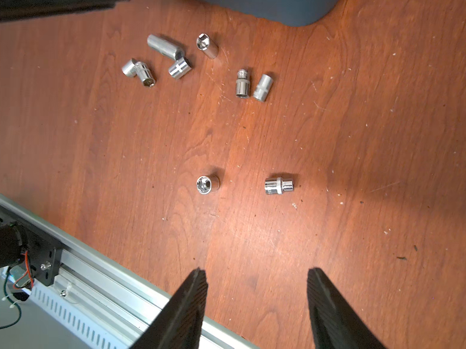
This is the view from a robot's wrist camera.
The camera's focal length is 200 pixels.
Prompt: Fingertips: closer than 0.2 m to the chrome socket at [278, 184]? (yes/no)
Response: yes

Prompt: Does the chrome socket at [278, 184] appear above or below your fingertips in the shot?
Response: above

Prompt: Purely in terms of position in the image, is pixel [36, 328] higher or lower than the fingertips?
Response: lower

